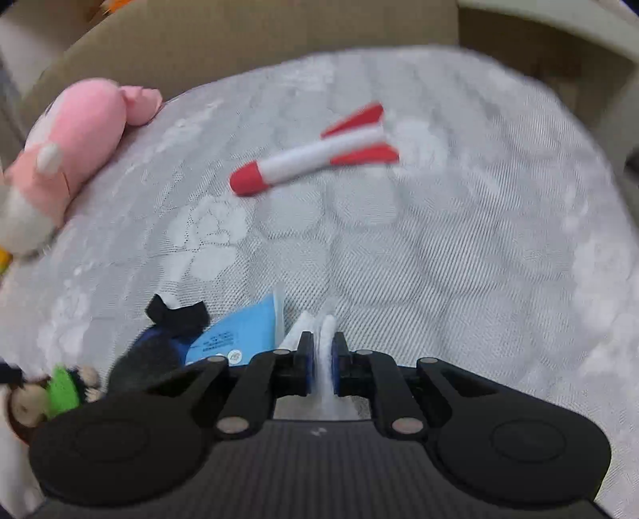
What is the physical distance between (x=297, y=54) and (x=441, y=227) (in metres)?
0.611

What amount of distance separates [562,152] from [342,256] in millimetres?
290

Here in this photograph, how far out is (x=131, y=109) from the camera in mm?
480

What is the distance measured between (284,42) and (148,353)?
705 millimetres

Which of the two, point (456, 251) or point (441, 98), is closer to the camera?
point (456, 251)

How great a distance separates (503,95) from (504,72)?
0.454ft

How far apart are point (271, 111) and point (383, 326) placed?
15.41 inches

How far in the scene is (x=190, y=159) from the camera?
398mm

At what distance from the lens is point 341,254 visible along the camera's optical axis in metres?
0.248

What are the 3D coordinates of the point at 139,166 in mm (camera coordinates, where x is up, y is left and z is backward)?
(191, 328, -436)

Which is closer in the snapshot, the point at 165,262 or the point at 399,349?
the point at 399,349

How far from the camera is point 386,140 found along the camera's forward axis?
0.961ft

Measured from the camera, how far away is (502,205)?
0.782ft

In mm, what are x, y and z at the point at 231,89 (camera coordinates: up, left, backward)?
(397, 195, -533)

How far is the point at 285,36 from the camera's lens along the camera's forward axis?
0.535 metres

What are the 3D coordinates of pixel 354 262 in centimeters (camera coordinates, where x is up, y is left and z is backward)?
(0.9, -2.6, -24.1)

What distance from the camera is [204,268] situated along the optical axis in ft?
0.887

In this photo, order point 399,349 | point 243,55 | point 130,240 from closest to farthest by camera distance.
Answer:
point 399,349 → point 130,240 → point 243,55

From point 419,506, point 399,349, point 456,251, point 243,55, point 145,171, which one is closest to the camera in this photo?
point 419,506

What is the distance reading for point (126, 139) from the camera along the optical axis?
53.3 cm

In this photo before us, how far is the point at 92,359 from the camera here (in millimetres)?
240

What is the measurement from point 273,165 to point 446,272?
19.9 centimetres
